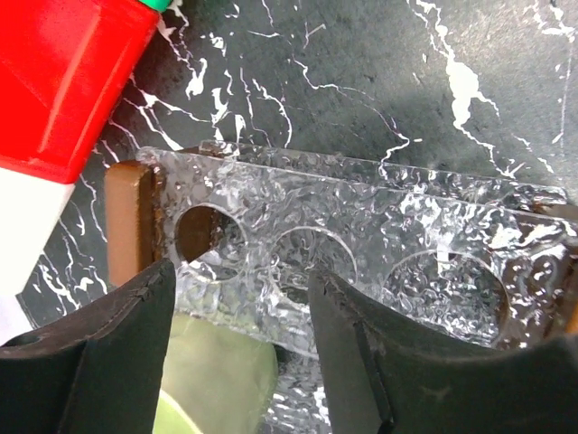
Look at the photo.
<question>What is the distance between the surface at 414,240 and the surface at 63,193, measured point to point? (in m) Round it. Use a full sentence.</question>
<answer>The distance separating the surface at 414,240 and the surface at 63,193 is roughly 0.21 m.</answer>
<question>What's the front-to-back distance from the surface at 352,234 to the surface at 14,306, relative to the camera? (in m) Round it. Use a full sentence.</question>
<answer>The depth of the surface at 14,306 minus the depth of the surface at 352,234 comes out to 0.19 m.</answer>
<question>Find the depth of the surface at 329,250. (in m) Round it. Use a full sentence.</question>
<answer>The camera is separated from the surface at 329,250 by 0.15 m.</answer>
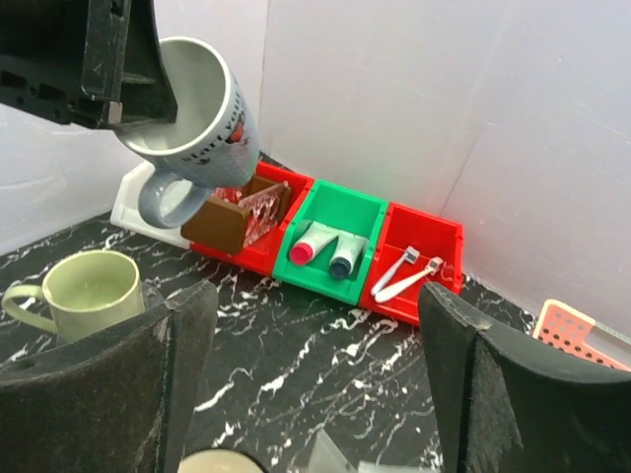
<question>What is the distance between the surface at 201,277 and the surface at 460,413, measured point to point? (in m) Round it. Use a full sentence.</question>
<answer>The distance separating the surface at 201,277 and the surface at 460,413 is roughly 0.53 m.</answer>
<question>What's the front-to-back distance from the surface at 145,75 to the surface at 387,30, relative to the camera? (in m) Round it. Use a full sentence.</question>
<answer>The depth of the surface at 387,30 minus the depth of the surface at 145,75 comes out to 0.40 m.</answer>
<question>Find the depth of the surface at 434,27. (in m) Round it. Use a full sentence.</question>
<answer>The camera is separated from the surface at 434,27 by 0.58 m.</answer>
